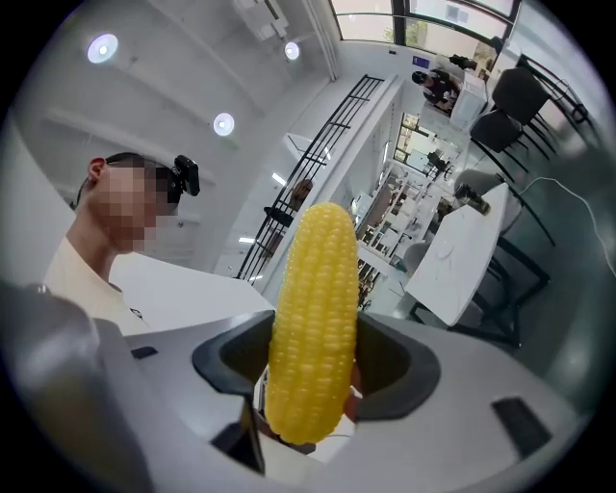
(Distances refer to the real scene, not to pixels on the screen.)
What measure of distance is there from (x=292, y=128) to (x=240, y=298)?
4957mm

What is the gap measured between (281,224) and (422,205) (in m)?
3.604

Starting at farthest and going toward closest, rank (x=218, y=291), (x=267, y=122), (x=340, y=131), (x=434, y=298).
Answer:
(x=267, y=122) > (x=340, y=131) > (x=218, y=291) > (x=434, y=298)

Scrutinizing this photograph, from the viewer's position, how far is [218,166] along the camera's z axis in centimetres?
361.9

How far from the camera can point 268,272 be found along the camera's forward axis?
11.535 feet

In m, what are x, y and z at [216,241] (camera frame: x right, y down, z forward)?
(-3.469, -0.132, 4.770)

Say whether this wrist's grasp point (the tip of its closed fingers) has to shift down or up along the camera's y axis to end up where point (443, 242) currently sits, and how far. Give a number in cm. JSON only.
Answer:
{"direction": "up", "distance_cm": 7.2}

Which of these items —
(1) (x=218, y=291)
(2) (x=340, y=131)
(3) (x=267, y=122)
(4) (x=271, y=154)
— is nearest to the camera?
(1) (x=218, y=291)

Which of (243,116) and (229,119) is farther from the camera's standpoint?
(243,116)

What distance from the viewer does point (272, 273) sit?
11.532 feet

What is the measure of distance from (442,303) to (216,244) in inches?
234.49

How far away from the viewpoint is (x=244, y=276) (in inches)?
162.82

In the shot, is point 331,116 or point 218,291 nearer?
point 218,291

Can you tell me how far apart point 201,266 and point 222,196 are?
2.741 meters

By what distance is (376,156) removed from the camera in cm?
468.2

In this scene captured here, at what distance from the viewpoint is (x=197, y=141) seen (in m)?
2.740

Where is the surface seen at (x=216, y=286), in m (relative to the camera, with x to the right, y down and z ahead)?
(-0.875, 0.381, 1.178)

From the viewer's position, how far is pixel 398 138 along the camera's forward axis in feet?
15.718

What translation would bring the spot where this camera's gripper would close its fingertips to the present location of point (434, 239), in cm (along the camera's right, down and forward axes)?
(99.4, -9.8, 87.1)

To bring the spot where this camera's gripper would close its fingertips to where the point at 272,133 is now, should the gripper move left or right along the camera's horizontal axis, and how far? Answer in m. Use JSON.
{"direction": "left", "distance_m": 1.288}

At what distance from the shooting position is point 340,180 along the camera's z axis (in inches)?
118.51

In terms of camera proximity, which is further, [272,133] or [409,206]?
[272,133]

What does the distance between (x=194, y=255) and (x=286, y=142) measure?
17.384 feet

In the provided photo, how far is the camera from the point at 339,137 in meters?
3.154

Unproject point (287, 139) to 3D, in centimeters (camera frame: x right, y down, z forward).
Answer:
(-90.0, -389.7, 468.2)

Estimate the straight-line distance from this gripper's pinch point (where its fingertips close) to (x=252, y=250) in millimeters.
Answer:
4399

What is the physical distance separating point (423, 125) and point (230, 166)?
6.241m
